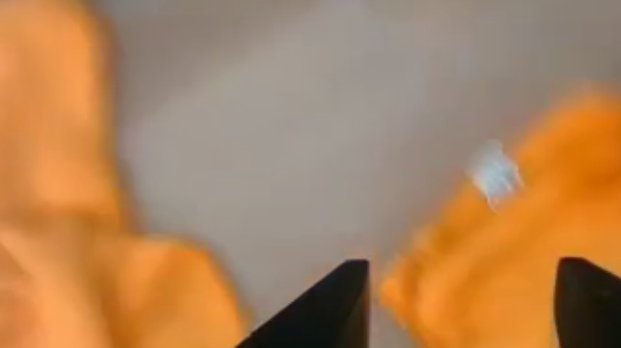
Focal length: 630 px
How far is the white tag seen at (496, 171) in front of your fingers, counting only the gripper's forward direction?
18.7 cm.
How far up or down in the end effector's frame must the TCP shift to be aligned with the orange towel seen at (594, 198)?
5.2 cm down.
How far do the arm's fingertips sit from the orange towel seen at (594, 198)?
20.7 cm.
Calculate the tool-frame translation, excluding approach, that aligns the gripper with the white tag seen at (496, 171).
3.5 cm to the right, then 4.0 cm down.
